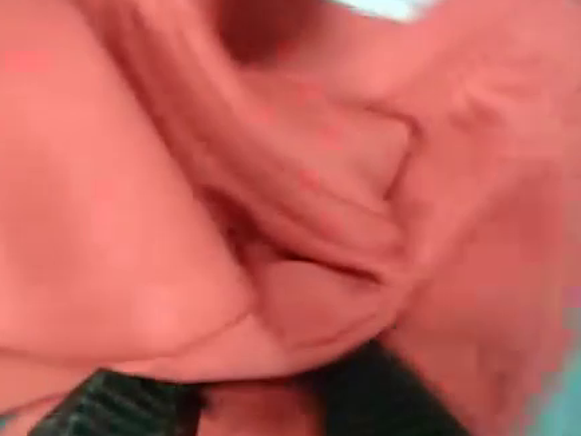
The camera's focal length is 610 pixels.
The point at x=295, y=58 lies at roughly 11.5cm from the camera.
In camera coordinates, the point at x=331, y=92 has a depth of 11.5cm.
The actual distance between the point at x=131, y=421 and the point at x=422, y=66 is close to 8.1cm.
